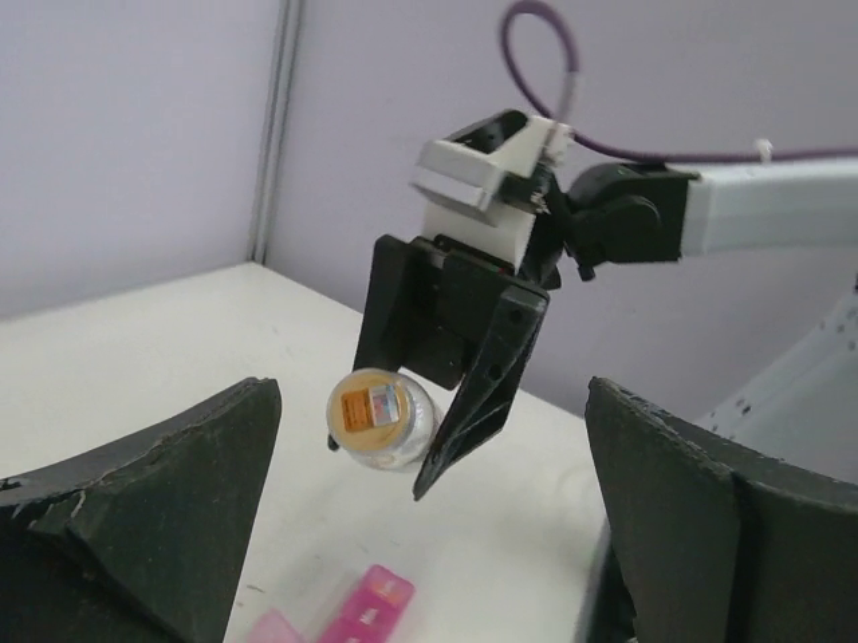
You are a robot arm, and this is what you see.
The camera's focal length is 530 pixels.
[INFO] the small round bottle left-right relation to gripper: Left.
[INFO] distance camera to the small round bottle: 23.6 centimetres.
